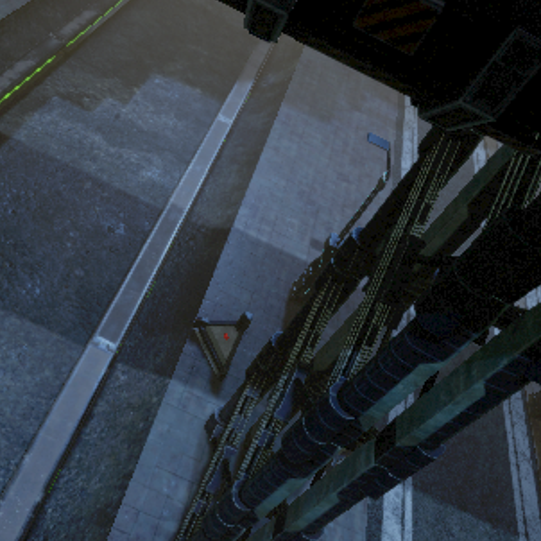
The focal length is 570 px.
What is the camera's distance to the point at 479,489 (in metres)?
15.3

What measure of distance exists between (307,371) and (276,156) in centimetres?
1220

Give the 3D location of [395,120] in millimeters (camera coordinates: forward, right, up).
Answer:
(24483, 5488, 6646)

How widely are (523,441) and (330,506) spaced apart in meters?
10.6

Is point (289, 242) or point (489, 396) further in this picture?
point (289, 242)

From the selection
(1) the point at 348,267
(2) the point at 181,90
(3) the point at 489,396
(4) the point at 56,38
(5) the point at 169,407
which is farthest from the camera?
(2) the point at 181,90

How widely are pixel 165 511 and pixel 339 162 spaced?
13152 millimetres

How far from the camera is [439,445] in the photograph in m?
6.72

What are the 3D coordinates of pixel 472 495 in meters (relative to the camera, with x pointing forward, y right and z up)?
(15.09, 4.77, -5.10)

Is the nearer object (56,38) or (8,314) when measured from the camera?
(8,314)

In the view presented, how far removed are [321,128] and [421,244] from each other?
16206 millimetres

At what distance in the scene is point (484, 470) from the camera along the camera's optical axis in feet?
51.4

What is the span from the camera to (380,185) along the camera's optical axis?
12.8m

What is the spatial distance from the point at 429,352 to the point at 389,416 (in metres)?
10.3

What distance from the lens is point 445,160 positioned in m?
6.75

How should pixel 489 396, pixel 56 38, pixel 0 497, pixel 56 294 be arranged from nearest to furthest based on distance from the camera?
pixel 489 396
pixel 0 497
pixel 56 294
pixel 56 38

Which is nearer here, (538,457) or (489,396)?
(489,396)

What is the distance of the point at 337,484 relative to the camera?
25.8ft

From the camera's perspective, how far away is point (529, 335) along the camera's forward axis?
17.1ft

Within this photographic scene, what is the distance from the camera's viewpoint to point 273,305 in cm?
1588

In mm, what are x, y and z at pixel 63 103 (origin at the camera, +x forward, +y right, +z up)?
(18566, -7014, 5692)

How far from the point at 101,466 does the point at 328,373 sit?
5371mm

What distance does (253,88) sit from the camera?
77.1 feet
